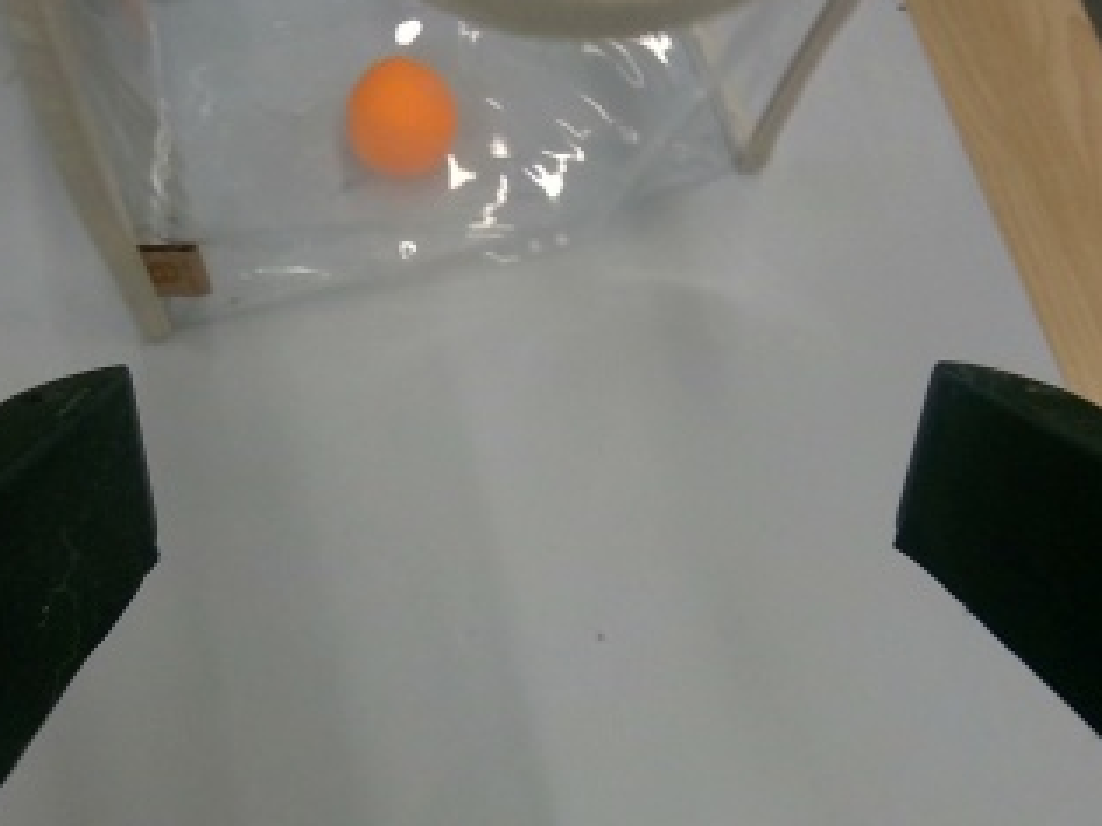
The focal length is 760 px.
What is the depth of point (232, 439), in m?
0.275
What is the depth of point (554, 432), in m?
0.281
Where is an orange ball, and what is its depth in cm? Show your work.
Pixel: (404, 103)
Endpoints: (402, 57), (402, 176)
Apparent size = 176 − 57 = 119 px
True size ≈ 4.8 cm
Distance = focal length × true size ÷ apparent size = 760 × 4.8 ÷ 119 = 30.7 cm
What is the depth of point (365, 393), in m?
0.280
